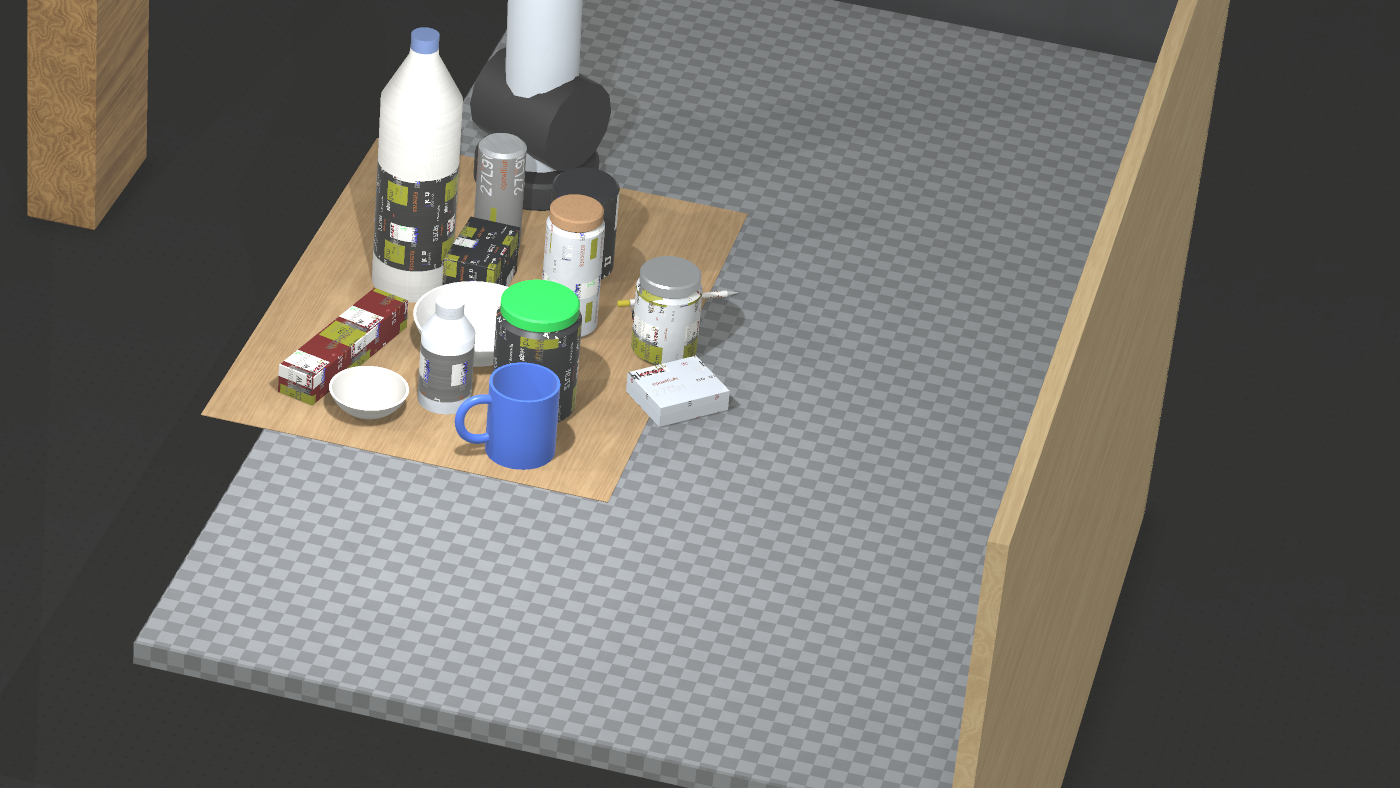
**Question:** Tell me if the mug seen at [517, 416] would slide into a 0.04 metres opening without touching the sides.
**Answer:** no

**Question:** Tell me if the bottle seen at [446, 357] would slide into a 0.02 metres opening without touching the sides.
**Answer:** no

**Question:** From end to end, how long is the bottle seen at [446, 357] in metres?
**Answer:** ~0.13 metres

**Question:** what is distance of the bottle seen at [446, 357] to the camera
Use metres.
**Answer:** ~4.80 metres

